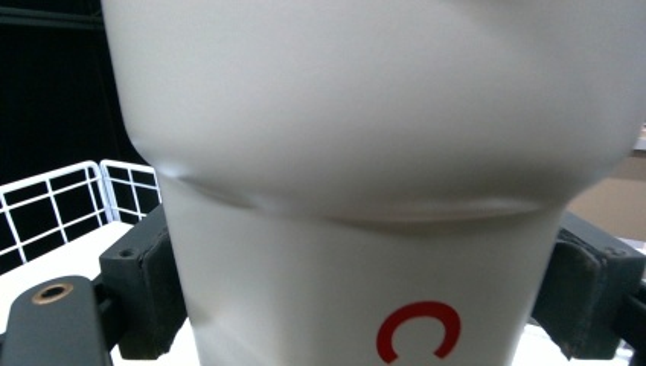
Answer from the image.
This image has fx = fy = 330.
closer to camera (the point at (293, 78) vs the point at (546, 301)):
the point at (293, 78)
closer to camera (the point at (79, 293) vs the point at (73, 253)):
the point at (79, 293)
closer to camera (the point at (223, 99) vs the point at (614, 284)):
the point at (223, 99)
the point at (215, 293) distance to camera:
6.1 cm
